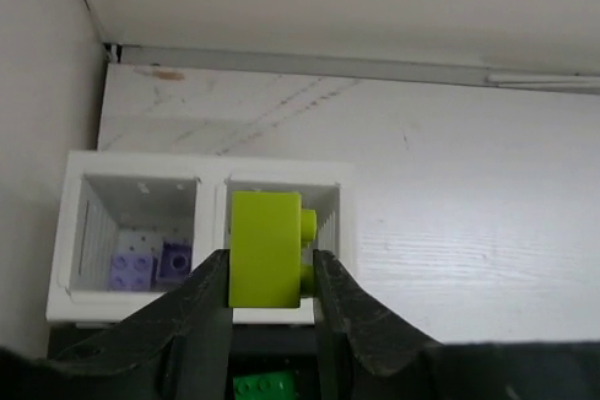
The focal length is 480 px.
Query: Suppose a depth sensor read the sorted green lego at column 264, row 395 as exactly as far away as the yellow-green lego at column 271, row 227, and the reading for the yellow-green lego at column 271, row 227 was accurate. Was the reading for the sorted green lego at column 264, row 395 too high or too low?
Result: too low
Query: Would the yellow-green lego at column 271, row 227 lead if the sorted green lego at column 264, row 395 and the yellow-green lego at column 271, row 227 got reeled in toward the camera together?
Result: yes
